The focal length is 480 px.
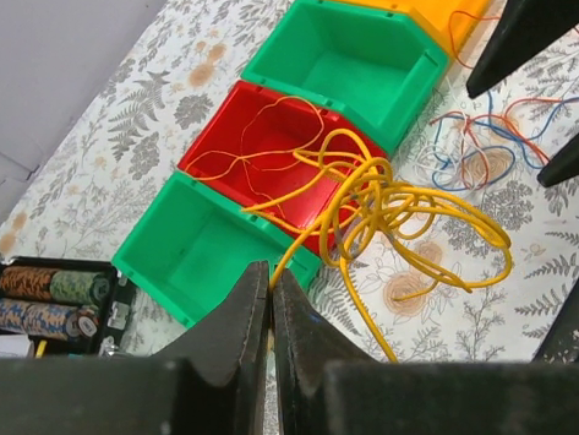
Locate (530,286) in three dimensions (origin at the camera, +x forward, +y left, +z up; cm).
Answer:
(40.1, -20.0, -5.7)

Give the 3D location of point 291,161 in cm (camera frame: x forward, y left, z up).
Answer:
(54.7, -0.3, 6.4)

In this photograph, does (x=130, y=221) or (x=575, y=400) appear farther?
(x=130, y=221)

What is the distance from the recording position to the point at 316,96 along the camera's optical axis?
468 mm

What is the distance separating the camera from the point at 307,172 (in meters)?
0.53

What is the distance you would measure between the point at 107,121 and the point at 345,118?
428 mm

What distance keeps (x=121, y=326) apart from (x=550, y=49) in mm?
535

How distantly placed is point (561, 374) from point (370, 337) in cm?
41.8

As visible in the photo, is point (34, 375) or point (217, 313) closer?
point (34, 375)

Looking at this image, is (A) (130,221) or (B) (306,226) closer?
(B) (306,226)

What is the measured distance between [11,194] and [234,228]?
1.366ft

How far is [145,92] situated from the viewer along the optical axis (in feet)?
2.33

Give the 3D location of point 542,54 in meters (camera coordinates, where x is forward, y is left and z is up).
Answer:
(0.480, -0.251, 0.162)

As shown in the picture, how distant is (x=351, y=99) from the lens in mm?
548

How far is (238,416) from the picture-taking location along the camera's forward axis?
48 millimetres

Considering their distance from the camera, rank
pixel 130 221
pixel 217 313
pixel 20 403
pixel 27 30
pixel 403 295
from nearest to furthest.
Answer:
pixel 20 403 → pixel 217 313 → pixel 403 295 → pixel 130 221 → pixel 27 30

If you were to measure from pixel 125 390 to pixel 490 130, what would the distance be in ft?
1.62

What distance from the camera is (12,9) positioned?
641 mm

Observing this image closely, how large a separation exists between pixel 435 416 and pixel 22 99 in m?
0.80

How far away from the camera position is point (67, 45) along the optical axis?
71.4 centimetres

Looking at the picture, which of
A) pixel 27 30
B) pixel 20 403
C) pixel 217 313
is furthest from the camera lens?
pixel 27 30

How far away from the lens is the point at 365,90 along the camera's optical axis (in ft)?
1.79

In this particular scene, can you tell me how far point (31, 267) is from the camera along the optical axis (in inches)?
23.62
